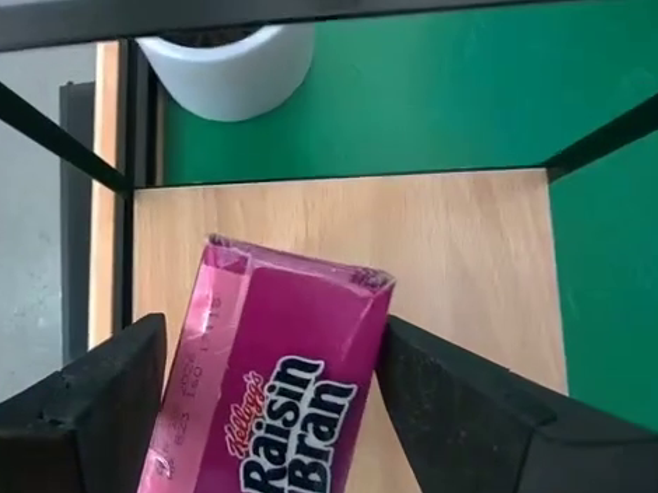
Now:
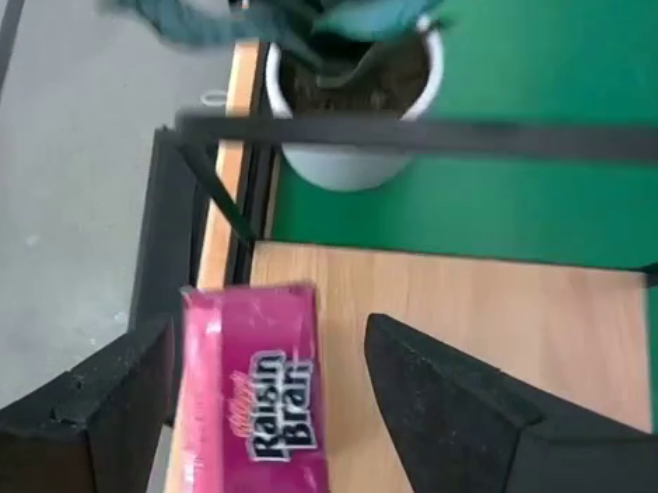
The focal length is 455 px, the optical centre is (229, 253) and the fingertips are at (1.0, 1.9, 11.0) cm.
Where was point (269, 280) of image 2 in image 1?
[155, 233]
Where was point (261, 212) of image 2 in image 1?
[146, 159]
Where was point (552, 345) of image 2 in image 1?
[463, 269]
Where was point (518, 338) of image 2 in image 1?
[426, 260]
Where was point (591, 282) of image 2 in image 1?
[495, 186]
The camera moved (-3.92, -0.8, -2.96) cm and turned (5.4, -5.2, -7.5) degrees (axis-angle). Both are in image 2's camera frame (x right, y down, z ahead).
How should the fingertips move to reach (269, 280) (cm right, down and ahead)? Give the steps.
Match in image 1: (155, 233)
Lens distortion: small
Corrected for the turn = (155, 233) rotated by (-5.4, 5.2, 7.5) degrees = (197, 269)
Shift in x = 197 - 269 = -72 px
Pixels from centre = 197 - 229 = -32 px
Depth = (focal length * move right - pixels from centre * move ahead) / shift = (455 * (-3.92) - (-32) * (-2.96)) / (-72) = (-1783.6 - 94.72) / (-72) = -1878.32 / (-72) = 26.1 cm
Right of the camera = (x - centre x) * depth / focal length = (269 - 229) * 26.1 / 455 = 2.3 cm
Down from the camera = (y - centre y) * depth / focal length = (280 - 253) * 26.1 / 455 = 1.5 cm
From the fingertips = (right, down, depth) - fingertips = (2.3, 1.5, 26.1) - (1.0, 1.9, 11.0) = (1.3, -0.4, 15.1) cm
Between the fingers? no
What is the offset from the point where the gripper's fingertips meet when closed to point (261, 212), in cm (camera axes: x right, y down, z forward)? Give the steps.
Match in image 1: (146, 159)
Lens distortion: small
Corrected for the turn = (146, 159) rotated by (-5.4, 5.2, 7.5) degrees = (199, 197)
Shift in x = 199 - 261 = -62 px
Pixels from centre = 199 - 229 = -30 px
Depth = (focal length * move right - pixels from centre * move ahead) / shift = (455 * (-3.92) - (-30) * (-2.96)) / (-62) = (-1783.6 - 88.8) / (-62) = -1872.4 / (-62) = 30.2 cm
Right of the camera = (x - centre x) * depth / focal length = (261 - 229) * 30.2 / 455 = 2.1 cm
Down from the camera = (y - centre y) * depth / focal length = (212 - 253) * 30.2 / 455 = -2.7 cm
From the fingertips = (right, down, depth) - fingertips = (2.1, -2.7, 30.2) - (1.0, 1.9, 11.0) = (1.1, -4.6, 19.2) cm
Between the fingers? no
